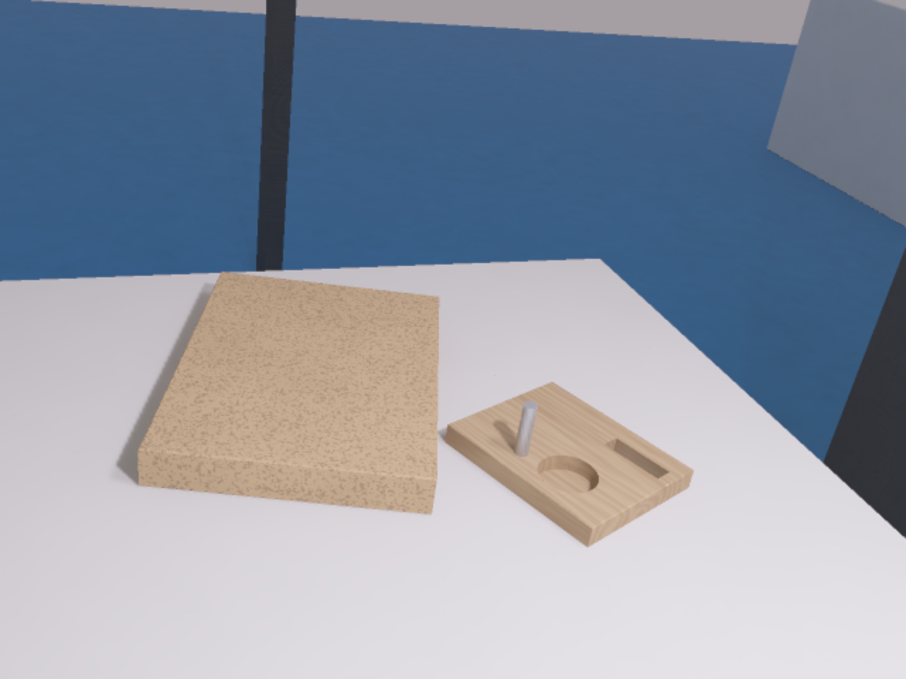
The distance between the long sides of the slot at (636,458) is 0.011m.
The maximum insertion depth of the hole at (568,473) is 0.010m.
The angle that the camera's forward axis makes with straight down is 61°.
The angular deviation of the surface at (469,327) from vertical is 90°.
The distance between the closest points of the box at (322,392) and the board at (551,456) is 0.007m.
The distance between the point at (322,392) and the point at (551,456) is 0.131m.
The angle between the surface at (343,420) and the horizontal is 0°.
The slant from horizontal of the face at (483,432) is 0°.
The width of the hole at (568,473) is 0.033m.
